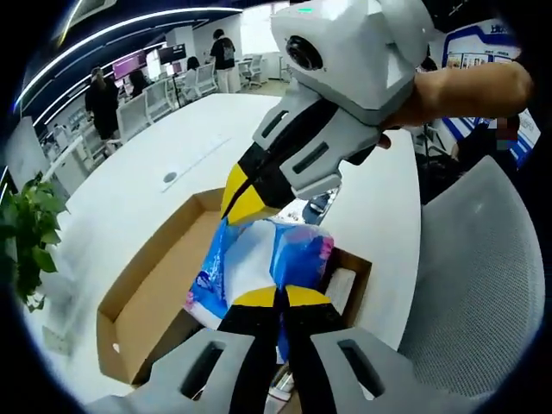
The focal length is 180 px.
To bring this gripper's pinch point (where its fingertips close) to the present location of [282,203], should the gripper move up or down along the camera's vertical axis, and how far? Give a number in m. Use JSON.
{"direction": "up", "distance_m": 0.051}

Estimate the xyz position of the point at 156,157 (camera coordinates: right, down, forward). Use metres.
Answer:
(-0.424, -0.160, 0.493)

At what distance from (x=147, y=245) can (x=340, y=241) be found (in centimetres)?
32.5

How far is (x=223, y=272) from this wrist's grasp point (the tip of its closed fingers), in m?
0.041

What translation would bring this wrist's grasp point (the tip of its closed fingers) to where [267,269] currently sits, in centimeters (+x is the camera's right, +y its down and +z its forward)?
(-0.8, -0.4, 0.1)

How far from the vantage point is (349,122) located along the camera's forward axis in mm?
93

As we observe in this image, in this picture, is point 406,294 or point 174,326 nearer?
point 174,326

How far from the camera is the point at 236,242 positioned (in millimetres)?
142

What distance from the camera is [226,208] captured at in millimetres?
141

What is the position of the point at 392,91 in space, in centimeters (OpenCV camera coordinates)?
(5.2, -5.3, 6.2)

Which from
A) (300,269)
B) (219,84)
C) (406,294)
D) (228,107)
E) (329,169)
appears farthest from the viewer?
(219,84)

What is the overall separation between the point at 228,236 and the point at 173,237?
0.198m

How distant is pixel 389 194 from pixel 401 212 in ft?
0.177

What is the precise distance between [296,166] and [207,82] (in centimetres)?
351.7

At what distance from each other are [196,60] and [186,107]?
2.522 metres

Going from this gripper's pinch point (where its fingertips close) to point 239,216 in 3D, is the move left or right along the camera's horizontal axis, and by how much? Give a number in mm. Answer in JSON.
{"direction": "left", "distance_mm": 29}

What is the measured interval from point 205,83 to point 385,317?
11.851ft

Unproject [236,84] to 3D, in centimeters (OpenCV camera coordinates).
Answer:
(-100.8, -265.6, 331.3)

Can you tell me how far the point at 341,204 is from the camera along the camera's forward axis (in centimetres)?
34.7

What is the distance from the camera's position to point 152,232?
0.305 m

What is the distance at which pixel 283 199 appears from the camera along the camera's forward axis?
0.119 m

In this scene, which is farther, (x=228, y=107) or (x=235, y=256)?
(x=228, y=107)

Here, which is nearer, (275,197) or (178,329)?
(275,197)

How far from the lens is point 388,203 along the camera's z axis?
0.346m

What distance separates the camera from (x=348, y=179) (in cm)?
39.5

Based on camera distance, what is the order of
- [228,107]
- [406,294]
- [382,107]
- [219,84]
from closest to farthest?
[382,107] < [406,294] < [228,107] < [219,84]

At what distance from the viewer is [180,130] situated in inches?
24.17
